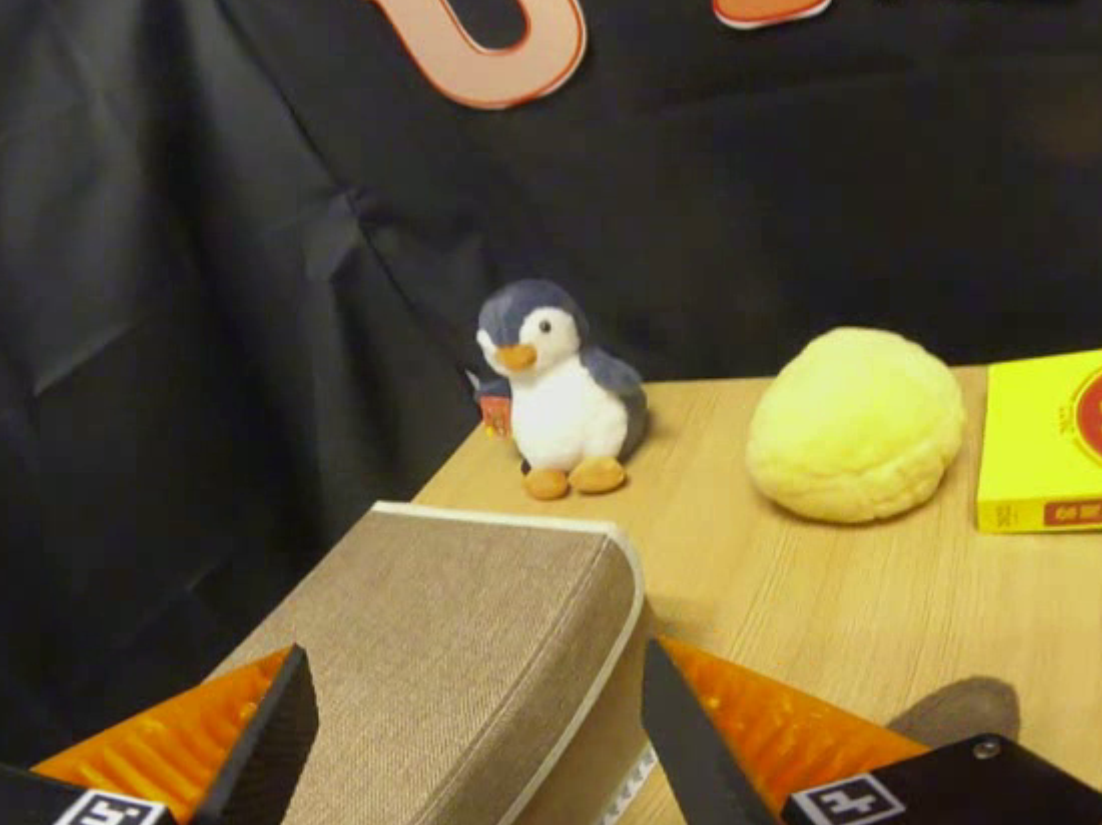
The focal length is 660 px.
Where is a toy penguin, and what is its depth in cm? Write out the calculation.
Position in the image: (578, 387)
Edges: (510, 403), (628, 364)
Size in the image = sqrt((628 - 510)**2 + (403 - 364)**2) = 124 px
Physical size ~ 12.0 cm
Distance from the camera = focal length * physical size / size in the image = 660 * 12.0 / 124 = 63.9 cm
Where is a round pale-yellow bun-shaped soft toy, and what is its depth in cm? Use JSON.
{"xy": [862, 403], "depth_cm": 39.9}
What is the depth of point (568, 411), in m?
0.604
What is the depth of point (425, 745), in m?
0.239
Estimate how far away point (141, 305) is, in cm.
87.7
